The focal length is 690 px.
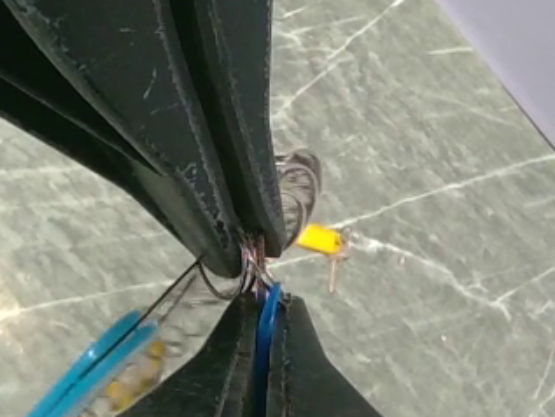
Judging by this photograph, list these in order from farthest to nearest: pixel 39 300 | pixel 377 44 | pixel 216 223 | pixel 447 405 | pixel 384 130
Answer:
pixel 377 44 > pixel 384 130 > pixel 447 405 > pixel 39 300 > pixel 216 223

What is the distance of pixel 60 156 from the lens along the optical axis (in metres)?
0.540

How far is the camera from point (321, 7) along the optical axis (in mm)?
706

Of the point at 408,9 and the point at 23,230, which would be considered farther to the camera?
the point at 408,9

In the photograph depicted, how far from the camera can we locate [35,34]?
8.1 cm

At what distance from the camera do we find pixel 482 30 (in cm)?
76.3

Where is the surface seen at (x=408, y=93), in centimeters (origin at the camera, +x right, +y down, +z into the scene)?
(13.4, -11.6, 70.1)

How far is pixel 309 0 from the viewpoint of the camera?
27.69 inches

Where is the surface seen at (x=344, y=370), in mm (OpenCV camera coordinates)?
(54, 131, 553)

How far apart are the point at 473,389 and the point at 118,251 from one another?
323 millimetres

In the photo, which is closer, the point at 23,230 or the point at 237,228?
the point at 237,228

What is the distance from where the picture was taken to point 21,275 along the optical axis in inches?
19.40

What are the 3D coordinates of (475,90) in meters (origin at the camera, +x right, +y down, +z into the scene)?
(0.213, -0.127, 0.739)

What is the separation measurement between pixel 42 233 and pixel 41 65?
0.419 meters

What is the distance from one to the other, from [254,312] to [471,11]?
2.324 ft

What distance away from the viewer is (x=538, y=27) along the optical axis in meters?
0.712

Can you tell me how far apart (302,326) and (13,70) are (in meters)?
0.067

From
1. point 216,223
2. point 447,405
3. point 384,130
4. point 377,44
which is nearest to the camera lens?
point 216,223

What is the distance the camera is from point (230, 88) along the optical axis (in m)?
0.114

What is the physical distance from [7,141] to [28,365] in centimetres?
17.3

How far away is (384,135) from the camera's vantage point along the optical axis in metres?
0.667

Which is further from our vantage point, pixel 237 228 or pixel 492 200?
pixel 492 200

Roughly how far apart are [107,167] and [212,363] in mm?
56
